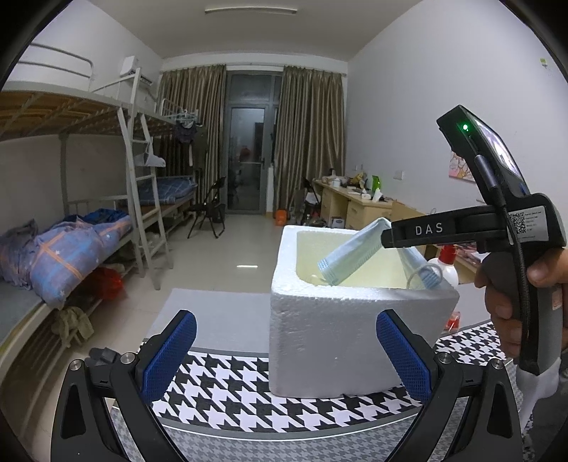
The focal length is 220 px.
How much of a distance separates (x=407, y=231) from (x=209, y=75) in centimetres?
403.7

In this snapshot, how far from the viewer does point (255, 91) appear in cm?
303.7

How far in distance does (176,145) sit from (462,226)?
12.846 feet

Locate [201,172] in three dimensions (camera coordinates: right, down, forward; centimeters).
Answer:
(-136.5, -122.8, 324.3)

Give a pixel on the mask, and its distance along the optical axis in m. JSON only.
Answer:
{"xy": [351, 254], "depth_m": 0.214}

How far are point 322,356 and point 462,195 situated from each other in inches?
65.33

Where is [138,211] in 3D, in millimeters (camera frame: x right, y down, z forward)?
(-1049, -262, 1303)

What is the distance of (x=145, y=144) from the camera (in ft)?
4.642

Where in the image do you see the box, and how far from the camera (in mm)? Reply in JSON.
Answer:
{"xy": [337, 320], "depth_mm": 162}

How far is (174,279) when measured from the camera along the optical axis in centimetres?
172.5

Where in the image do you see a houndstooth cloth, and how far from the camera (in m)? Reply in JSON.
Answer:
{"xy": [231, 383], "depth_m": 0.231}

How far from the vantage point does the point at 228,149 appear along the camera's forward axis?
3.383 meters

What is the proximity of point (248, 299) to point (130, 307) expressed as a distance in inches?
56.36

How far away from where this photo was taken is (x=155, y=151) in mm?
3033

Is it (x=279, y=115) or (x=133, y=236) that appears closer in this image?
(x=133, y=236)

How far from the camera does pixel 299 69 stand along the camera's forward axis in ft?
9.119

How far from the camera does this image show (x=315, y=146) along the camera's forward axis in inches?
131.91

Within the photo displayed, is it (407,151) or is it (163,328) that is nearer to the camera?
(163,328)

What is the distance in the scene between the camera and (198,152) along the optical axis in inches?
114.61
